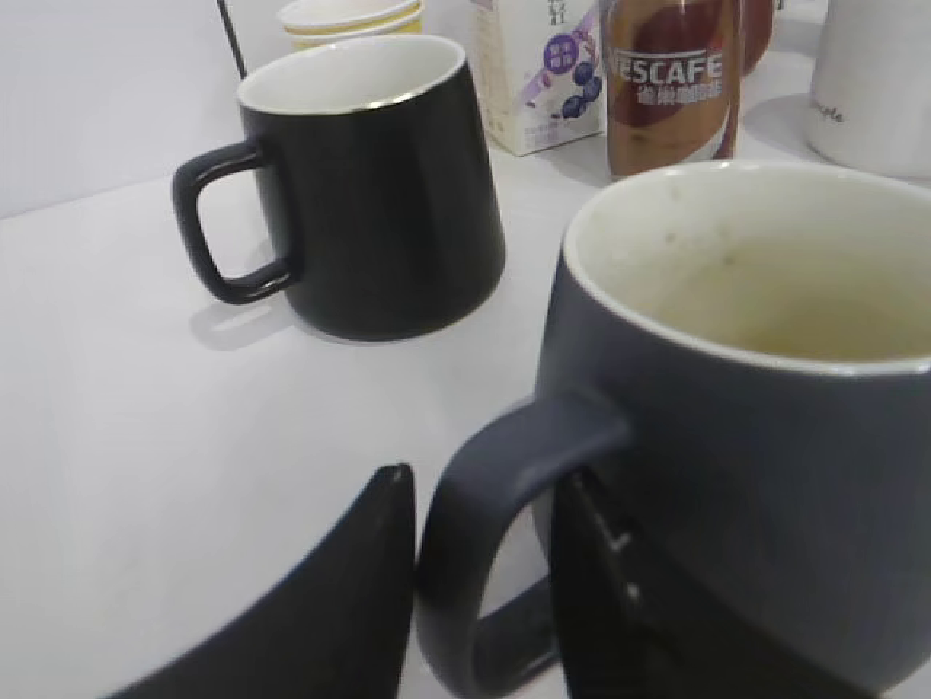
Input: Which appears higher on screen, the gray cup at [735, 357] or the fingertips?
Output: the gray cup at [735, 357]
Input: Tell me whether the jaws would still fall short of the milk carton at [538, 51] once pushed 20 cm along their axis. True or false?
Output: true
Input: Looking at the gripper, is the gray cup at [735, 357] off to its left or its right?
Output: right
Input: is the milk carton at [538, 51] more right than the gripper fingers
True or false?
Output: true
